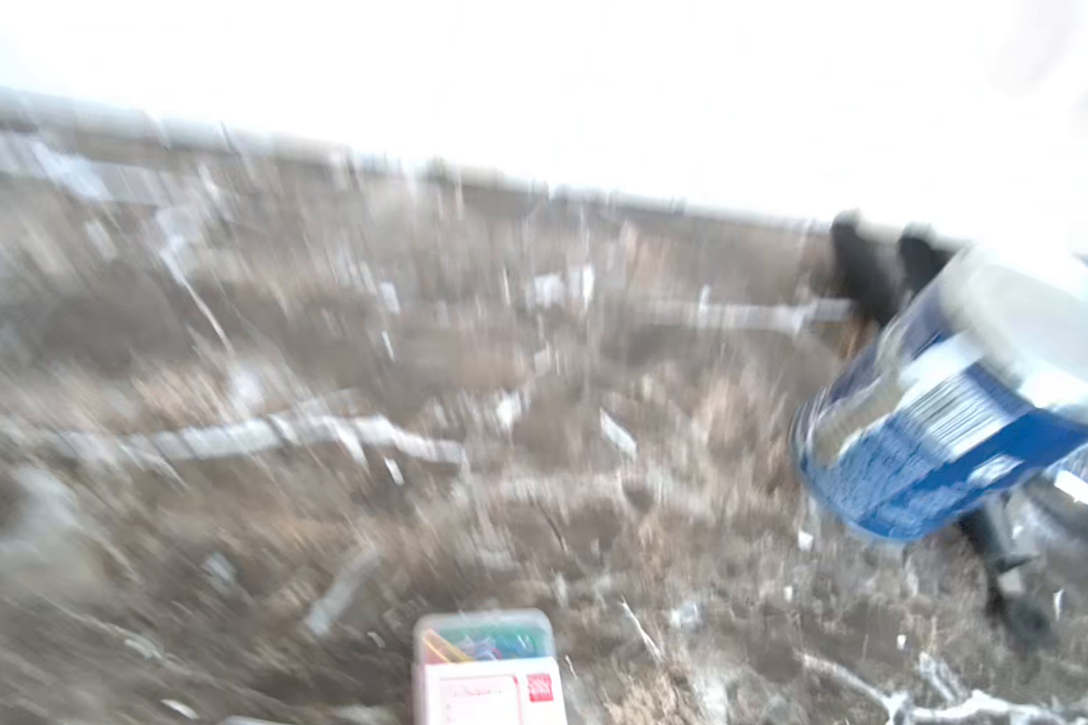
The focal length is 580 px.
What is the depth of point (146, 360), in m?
0.28
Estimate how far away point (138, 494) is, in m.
0.25
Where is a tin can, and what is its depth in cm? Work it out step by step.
Position in the image: (1008, 367)
Edges: (920, 295), (1020, 481)
Span in pixels = sqrt((1020 - 920)**2 + (481 - 295)**2) = 211 px
Real span ~ 8.2 cm
Distance from the camera = focal length * real span / span in pixels = 580 * 8.2 / 211 = 22.5 cm
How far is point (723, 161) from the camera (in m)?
0.44
